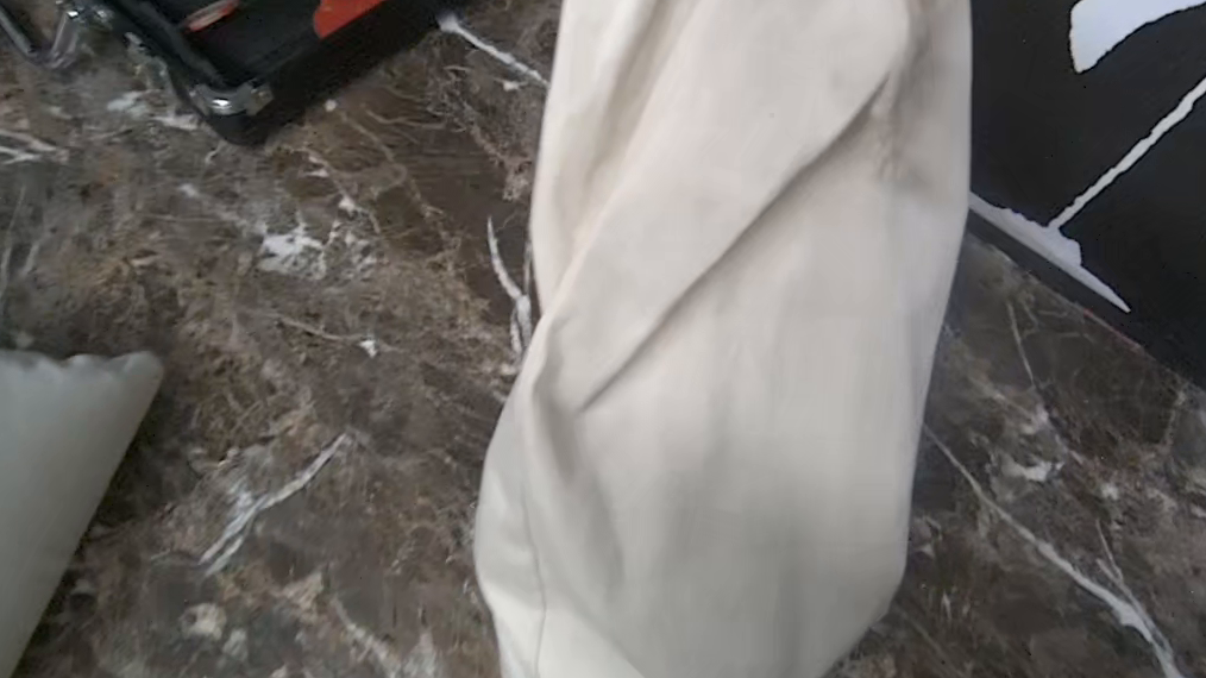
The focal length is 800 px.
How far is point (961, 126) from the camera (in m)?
0.180
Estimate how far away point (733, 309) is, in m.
0.199
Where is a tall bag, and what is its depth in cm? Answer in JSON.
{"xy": [721, 249], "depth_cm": 17.5}
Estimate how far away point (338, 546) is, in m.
0.323
